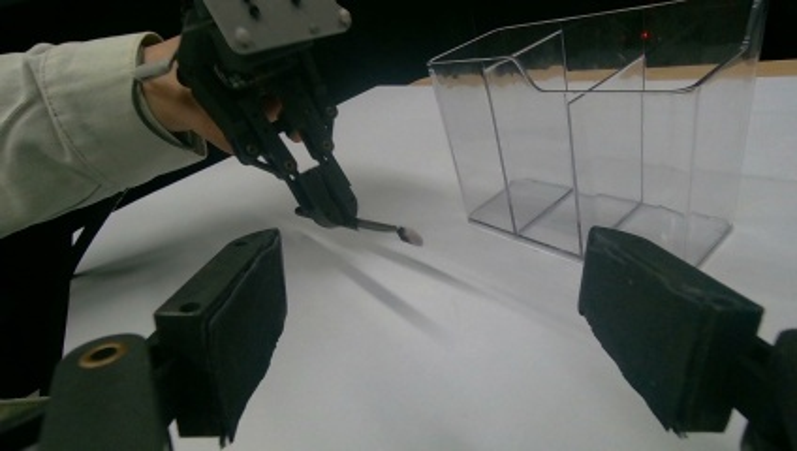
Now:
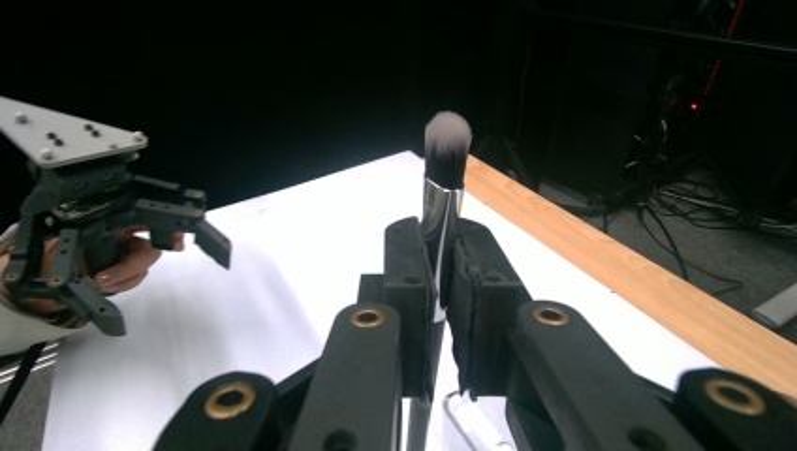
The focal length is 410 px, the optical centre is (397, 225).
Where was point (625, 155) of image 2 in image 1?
hidden
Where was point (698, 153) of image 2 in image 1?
hidden
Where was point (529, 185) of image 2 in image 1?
hidden
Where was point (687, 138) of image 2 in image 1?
hidden
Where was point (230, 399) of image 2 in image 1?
on the gripper
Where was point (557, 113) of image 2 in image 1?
hidden
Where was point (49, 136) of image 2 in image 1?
moved
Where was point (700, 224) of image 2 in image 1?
hidden
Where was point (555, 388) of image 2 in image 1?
on the gripper
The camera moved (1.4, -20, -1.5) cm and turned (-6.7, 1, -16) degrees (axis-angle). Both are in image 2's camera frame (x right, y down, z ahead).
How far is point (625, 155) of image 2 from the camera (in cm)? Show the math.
Same point in image 1: hidden, so can't triangulate
Depth ≈ 149.9 cm
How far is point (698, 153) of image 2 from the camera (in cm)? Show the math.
Same point in image 1: hidden, so can't triangulate
Depth ≈ 178.2 cm
